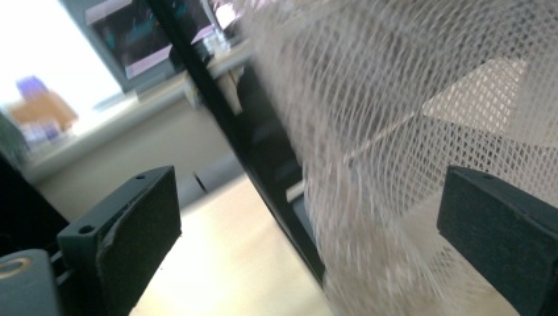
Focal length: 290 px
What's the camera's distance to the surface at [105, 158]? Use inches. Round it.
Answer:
Roughly 57 inches from the viewpoint.
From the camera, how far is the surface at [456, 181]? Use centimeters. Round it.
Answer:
Depth: 8 centimeters.
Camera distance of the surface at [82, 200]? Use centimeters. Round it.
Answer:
About 145 centimeters.
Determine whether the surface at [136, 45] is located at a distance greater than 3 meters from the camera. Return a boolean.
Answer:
False
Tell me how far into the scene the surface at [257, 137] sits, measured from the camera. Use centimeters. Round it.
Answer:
Somewhere near 16 centimeters.
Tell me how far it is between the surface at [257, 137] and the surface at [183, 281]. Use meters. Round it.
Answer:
About 0.33 meters, straight-line.
